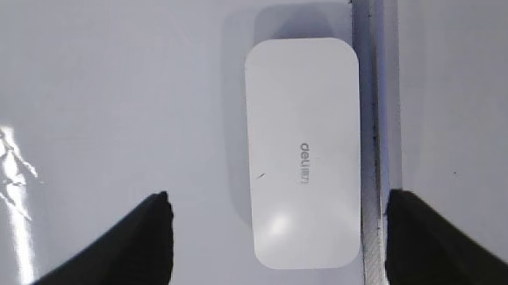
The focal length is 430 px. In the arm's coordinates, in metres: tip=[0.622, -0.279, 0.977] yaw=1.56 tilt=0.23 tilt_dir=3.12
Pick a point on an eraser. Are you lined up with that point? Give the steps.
Eraser: at (303, 154)
Where the gripper would land: (274, 133)
Gap right in the image ≈ 0.016 m
Gap up in the image ≈ -0.012 m
Image right, in the arm's axes = (cos(yaw), sin(yaw)) = (cos(1.56), sin(1.56)) = (0.011, 1.000)
Image up, in the arm's axes = (-sin(yaw), cos(yaw)) = (-1.000, 0.011)
Move = gap right · image right + gap up · image up = 0.016 · (0.011, 1.000) + (-0.012) · (-1.000, 0.011) = (0.012, 0.016) m
Goal = tip + move = (0.622, -0.279) + (0.012, 0.016) = (0.634, -0.263) m
Distance to move = √(0.012² + 0.016²) = 0.02000 m
Lined up (within 0.02 m)? 0.02000 ≥ 0.02, so no
